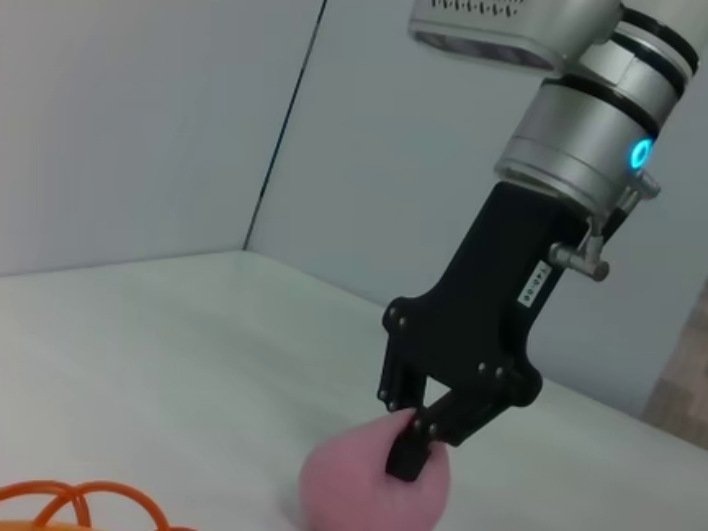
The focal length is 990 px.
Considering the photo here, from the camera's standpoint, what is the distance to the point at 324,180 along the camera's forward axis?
960 millimetres

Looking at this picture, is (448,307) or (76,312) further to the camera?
(76,312)

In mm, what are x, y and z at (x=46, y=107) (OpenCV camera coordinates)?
(-193, -100, 623)

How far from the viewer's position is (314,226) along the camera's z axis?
96.7cm

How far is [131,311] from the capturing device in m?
0.675

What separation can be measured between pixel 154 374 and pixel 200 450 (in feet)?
0.299

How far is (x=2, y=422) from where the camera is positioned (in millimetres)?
455

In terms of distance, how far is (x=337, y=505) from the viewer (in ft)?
1.448

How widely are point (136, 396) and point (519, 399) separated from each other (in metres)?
0.218

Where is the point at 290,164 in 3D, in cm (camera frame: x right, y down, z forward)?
(-6.2, -9.8, 96.7)

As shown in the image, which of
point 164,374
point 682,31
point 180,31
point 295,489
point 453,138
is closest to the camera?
point 682,31

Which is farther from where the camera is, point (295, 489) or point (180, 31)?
point (180, 31)

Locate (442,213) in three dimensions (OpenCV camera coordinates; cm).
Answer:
(8.2, -4.8, 93.0)

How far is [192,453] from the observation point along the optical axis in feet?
1.619

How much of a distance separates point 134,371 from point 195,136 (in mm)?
289

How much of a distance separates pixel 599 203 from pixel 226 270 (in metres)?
0.495

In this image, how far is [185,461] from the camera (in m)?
0.482

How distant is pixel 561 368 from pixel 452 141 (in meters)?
0.230

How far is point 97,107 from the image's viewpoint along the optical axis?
2.204 ft

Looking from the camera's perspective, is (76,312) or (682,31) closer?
(682,31)

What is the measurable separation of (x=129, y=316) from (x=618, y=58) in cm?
37.6

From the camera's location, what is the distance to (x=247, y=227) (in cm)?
96.1

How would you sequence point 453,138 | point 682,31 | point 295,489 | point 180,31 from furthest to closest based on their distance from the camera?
point 453,138, point 180,31, point 295,489, point 682,31
